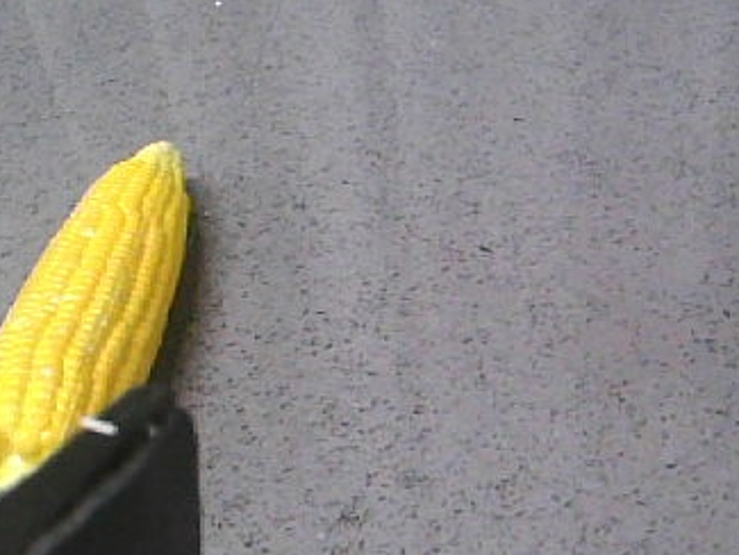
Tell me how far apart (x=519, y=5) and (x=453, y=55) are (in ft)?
0.213

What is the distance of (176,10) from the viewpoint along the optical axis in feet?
2.093

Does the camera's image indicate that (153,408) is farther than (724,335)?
No

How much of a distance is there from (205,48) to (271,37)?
3.5 centimetres

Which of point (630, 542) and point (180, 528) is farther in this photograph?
point (630, 542)

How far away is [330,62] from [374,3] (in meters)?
0.065

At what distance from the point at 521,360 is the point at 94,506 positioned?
1.054ft

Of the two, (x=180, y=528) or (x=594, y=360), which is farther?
(x=594, y=360)

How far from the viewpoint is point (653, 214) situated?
0.460 meters

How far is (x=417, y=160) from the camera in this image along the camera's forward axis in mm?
506

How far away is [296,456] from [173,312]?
9.1 cm

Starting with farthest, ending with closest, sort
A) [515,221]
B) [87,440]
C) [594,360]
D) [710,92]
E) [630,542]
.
[710,92] > [515,221] > [594,360] > [630,542] > [87,440]

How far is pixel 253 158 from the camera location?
0.520 metres

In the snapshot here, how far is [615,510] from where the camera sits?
0.355 m

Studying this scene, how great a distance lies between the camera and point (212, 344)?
16.93 inches

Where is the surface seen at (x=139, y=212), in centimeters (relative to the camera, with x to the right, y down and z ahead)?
(-8.4, -2.5, 42.7)

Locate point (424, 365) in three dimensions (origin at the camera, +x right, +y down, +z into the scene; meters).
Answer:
(0.020, 0.031, 0.410)

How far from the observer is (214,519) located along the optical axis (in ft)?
1.216

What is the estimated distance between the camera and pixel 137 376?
0.389 meters

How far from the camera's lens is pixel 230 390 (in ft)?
1.352

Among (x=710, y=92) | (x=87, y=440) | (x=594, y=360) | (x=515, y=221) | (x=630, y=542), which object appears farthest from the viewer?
(x=710, y=92)

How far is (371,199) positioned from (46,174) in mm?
151

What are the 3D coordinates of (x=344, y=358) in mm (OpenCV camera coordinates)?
(-9, 29, 418)
